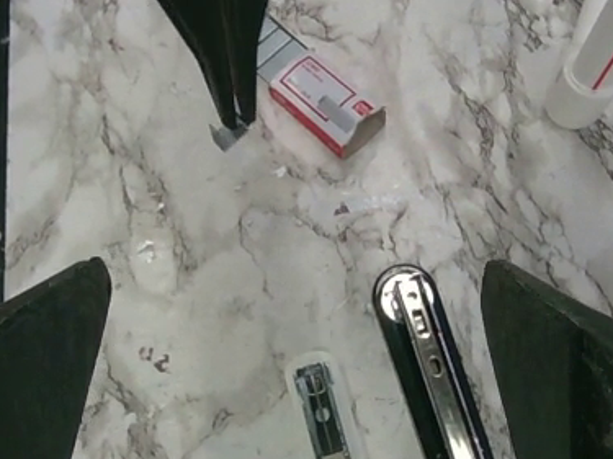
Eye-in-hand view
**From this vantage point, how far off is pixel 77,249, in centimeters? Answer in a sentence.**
The z-distance from the camera to pixel 77,249 is 39.4 cm.

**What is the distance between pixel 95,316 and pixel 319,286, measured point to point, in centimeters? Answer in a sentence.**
The straight-line distance between pixel 95,316 and pixel 319,286 is 23.5 cm.

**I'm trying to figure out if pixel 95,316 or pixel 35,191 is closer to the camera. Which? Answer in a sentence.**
Of pixel 95,316 and pixel 35,191, the camera is closer to pixel 95,316.

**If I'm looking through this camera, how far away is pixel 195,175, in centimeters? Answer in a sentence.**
In camera coordinates, pixel 195,175 has a depth of 40.2 cm.

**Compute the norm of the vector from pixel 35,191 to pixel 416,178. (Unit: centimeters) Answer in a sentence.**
A string stretched from pixel 35,191 to pixel 416,178 would measure 24.1 cm.

